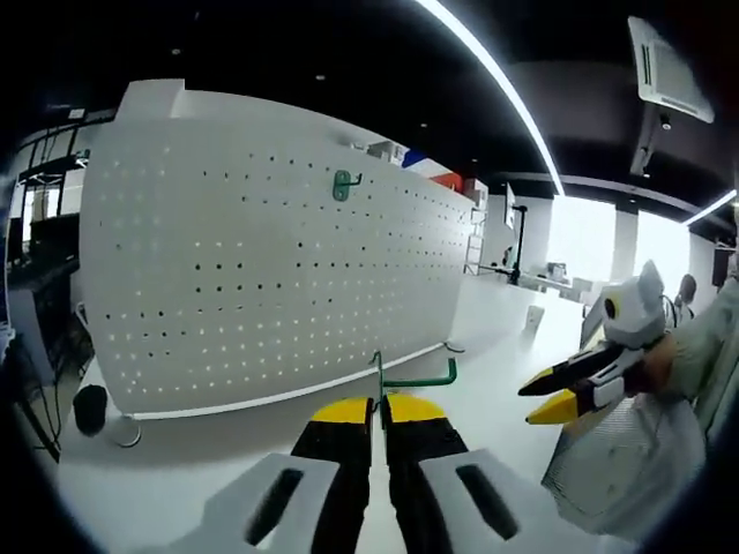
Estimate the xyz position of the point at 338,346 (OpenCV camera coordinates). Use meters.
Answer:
(-0.056, 0.103, 0.377)

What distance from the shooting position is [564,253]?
4.067m

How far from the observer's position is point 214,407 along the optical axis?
0.252 metres

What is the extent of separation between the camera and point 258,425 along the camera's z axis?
25.8cm

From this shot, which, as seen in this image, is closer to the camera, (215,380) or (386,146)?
(215,380)

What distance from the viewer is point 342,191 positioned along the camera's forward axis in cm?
31.6

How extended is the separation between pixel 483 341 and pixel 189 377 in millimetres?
685

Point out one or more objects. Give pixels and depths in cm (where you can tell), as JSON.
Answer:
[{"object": "green hook assembly", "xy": [416, 383]}, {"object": "white perforated mounting plate", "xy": [266, 255], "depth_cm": 27.1}]

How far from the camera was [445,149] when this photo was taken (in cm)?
360.4

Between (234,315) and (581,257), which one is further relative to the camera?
(581,257)

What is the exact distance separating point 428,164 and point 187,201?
470.6 cm

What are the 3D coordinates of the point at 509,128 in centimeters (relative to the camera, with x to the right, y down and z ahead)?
(192.1, -217.1, 255.5)

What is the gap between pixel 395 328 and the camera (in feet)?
1.494

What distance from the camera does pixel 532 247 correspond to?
14.885ft

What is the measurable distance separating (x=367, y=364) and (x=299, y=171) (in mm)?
338

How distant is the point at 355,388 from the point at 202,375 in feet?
0.801

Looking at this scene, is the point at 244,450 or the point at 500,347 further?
the point at 500,347

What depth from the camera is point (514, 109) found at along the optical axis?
2056 mm
